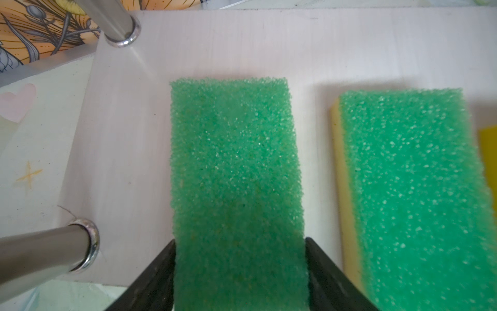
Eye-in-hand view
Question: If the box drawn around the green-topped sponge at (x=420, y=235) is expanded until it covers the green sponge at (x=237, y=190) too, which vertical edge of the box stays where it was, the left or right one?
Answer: right

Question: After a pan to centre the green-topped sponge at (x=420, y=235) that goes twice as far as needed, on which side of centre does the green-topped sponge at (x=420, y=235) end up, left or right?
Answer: left

